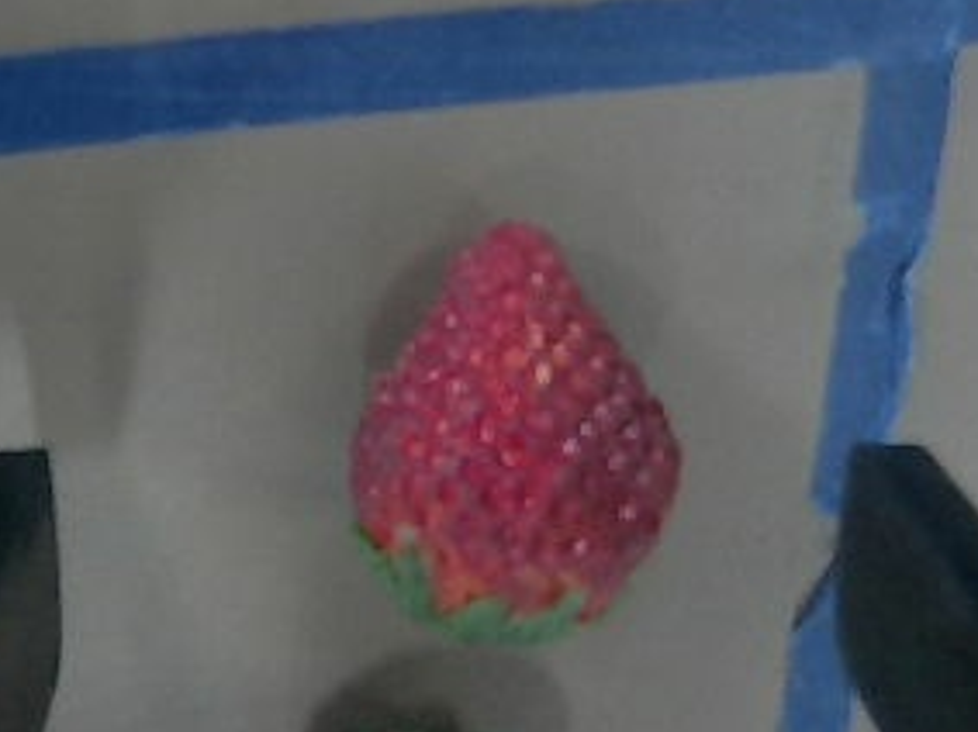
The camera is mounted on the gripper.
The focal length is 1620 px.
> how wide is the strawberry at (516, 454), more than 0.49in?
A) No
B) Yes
B) Yes
